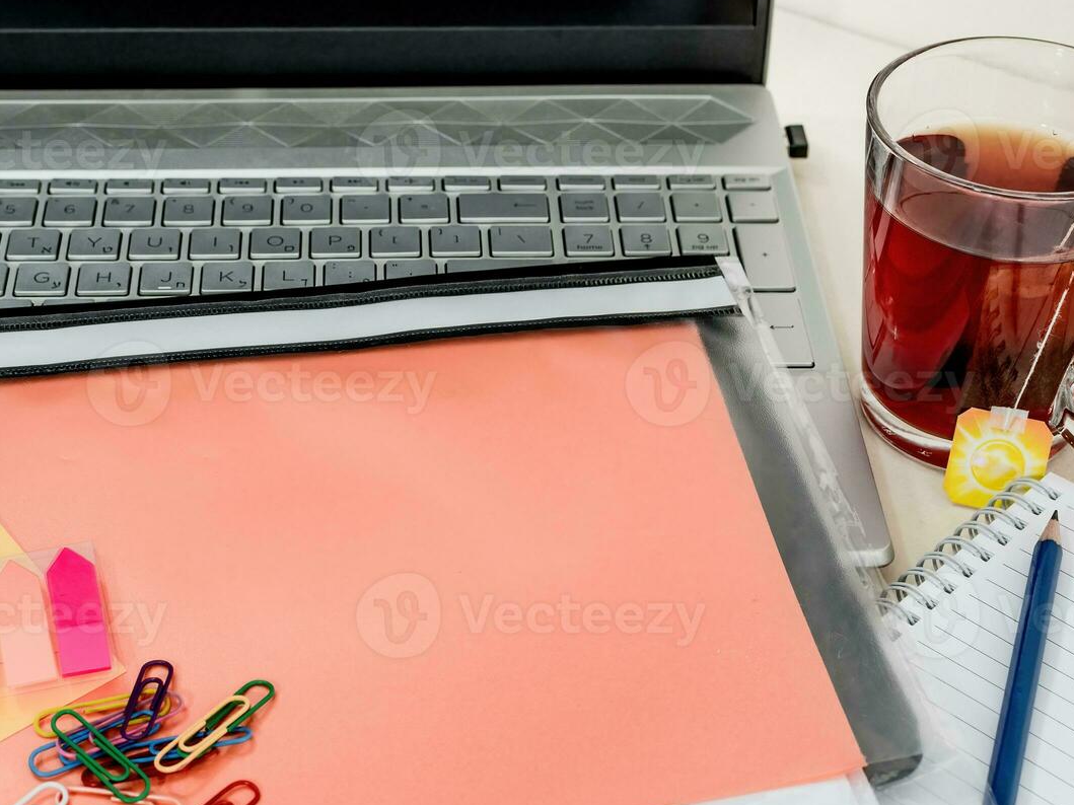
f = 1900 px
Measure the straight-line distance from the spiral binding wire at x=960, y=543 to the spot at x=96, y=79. 31.2 cm
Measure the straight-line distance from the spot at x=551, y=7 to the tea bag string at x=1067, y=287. 20.5 cm
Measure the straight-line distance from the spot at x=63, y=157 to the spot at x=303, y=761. 24.2 cm
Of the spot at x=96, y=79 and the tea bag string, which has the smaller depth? the tea bag string
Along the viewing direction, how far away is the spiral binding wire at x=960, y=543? 46.5 cm
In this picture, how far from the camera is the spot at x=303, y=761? 41.8 cm
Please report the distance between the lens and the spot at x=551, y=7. 60.4 cm
